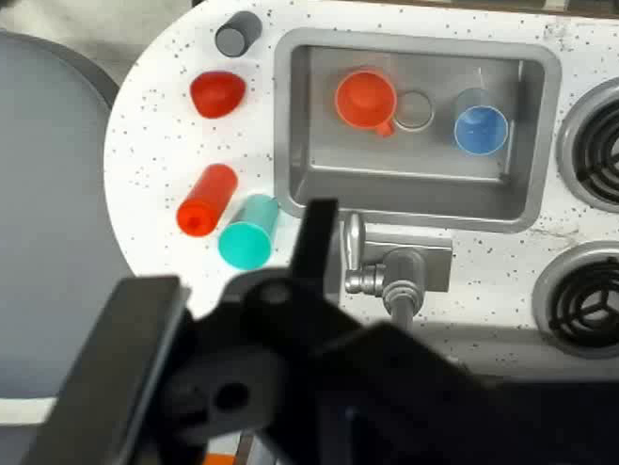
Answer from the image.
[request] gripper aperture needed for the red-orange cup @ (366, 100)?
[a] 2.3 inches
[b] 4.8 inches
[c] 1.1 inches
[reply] [a] 2.3 inches
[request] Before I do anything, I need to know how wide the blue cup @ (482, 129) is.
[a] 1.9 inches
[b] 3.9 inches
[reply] [a] 1.9 inches
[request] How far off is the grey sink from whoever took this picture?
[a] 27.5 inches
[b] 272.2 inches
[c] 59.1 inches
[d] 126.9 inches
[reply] [a] 27.5 inches
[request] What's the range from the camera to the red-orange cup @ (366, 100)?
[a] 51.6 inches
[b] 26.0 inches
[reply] [b] 26.0 inches
